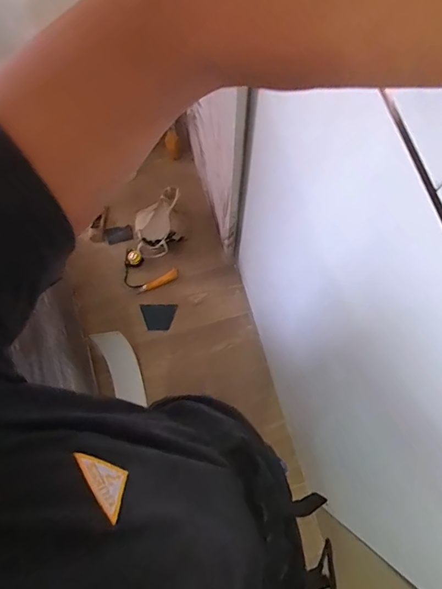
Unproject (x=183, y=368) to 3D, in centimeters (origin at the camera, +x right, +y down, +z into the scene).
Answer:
(-13.7, 27.6, 155.0)

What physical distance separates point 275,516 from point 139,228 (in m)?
1.319

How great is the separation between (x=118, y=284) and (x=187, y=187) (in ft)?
1.898

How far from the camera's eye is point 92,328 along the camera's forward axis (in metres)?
1.573

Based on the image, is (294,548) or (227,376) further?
(227,376)

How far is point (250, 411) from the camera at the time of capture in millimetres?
1502

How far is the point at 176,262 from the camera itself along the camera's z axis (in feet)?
5.426

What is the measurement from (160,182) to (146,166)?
0.091 meters

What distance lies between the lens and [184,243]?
5.458 ft

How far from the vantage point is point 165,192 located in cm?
158.6

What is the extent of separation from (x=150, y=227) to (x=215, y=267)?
29.5cm

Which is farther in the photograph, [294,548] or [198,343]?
[198,343]

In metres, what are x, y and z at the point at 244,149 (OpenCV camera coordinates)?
(0.059, -0.360, 1.041)

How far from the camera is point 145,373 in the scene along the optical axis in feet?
5.071

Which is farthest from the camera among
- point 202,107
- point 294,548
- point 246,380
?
point 246,380

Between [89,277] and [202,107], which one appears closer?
[202,107]

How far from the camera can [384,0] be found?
167 mm

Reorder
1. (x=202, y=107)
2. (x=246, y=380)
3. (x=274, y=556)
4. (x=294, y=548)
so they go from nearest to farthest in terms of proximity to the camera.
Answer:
(x=274, y=556) < (x=294, y=548) < (x=202, y=107) < (x=246, y=380)

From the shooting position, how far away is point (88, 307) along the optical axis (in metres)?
1.589

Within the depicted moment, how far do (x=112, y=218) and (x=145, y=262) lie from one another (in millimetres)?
241

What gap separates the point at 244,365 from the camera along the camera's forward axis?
152.4 centimetres

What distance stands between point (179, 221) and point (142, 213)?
0.525 feet

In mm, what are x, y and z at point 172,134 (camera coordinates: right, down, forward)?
(-201, -662, 1731)
